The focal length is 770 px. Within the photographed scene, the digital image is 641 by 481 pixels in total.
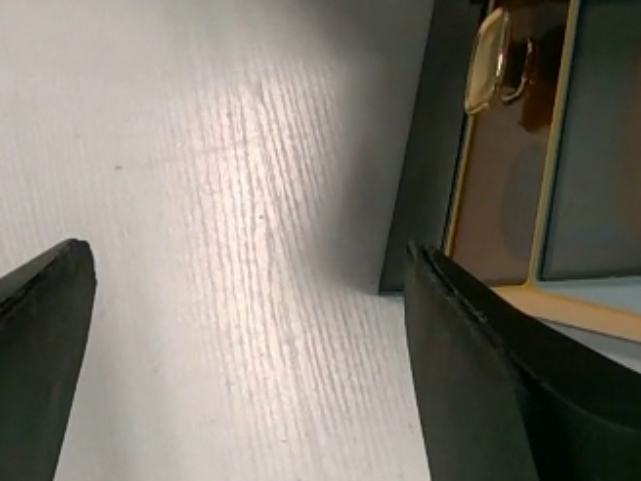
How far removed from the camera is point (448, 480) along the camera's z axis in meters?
0.119

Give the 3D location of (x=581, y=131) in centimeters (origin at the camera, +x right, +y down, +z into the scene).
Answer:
(7.2, -3.0, 21.3)

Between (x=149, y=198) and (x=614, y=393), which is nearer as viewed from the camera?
(x=614, y=393)

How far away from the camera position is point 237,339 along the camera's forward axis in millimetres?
364

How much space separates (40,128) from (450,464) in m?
0.290

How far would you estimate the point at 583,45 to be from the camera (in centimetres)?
21.8

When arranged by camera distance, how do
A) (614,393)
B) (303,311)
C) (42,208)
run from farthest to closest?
1. (303,311)
2. (42,208)
3. (614,393)

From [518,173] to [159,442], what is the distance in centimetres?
20.6

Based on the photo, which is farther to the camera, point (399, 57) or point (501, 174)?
point (399, 57)

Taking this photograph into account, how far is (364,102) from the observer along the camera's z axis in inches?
15.34

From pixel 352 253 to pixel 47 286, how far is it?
10.50 inches

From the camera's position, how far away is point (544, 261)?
219 mm

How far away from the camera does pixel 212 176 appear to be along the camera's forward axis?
36.8cm

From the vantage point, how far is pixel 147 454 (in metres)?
0.350

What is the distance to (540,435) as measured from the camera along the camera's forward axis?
7.8 centimetres

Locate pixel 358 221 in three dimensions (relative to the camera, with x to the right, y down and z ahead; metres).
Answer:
(0.019, -0.010, 0.383)

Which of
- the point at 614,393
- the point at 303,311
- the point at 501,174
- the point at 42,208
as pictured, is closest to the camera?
the point at 614,393

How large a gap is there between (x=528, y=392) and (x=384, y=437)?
0.304 m

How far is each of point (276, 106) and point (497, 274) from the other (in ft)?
0.560

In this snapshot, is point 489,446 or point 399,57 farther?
point 399,57

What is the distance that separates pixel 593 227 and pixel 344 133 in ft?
0.654

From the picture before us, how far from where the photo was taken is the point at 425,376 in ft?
0.443

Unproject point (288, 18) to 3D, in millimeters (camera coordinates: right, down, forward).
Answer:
(-16, -114, 384)
